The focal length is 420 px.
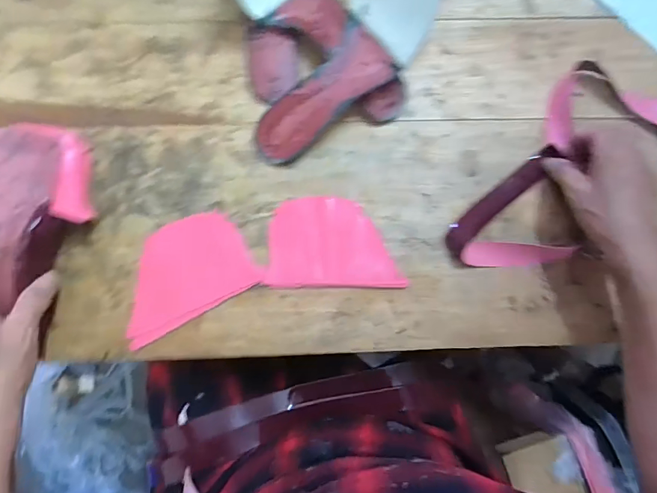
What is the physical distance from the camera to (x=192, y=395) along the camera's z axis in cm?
48.3

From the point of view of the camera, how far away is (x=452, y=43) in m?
0.466

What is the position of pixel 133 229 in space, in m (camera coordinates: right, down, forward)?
(-0.196, -0.017, 0.419)

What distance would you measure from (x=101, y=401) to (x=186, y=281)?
32.36 inches

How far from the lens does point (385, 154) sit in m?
0.432

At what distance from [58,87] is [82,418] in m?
0.864

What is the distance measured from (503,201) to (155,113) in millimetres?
377

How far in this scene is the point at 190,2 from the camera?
0.469m

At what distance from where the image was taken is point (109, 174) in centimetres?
43.1

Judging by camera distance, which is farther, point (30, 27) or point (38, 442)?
point (38, 442)

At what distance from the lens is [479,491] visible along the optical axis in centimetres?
25.7

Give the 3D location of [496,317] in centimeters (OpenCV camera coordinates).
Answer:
(16.7, 7.0, 41.3)

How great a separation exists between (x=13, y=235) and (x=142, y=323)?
12.9 centimetres

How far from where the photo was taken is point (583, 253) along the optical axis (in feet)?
1.394

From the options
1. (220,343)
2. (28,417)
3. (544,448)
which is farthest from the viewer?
(28,417)

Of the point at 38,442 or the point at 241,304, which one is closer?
the point at 241,304

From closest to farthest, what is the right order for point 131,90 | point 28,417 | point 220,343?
point 220,343
point 131,90
point 28,417

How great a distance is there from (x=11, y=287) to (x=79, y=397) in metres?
0.799

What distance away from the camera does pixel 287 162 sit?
1.419ft

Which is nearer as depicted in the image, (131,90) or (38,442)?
(131,90)

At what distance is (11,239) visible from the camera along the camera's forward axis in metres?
0.351

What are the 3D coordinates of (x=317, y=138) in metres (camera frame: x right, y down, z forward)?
(-0.011, -0.111, 0.427)

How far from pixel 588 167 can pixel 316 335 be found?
304mm
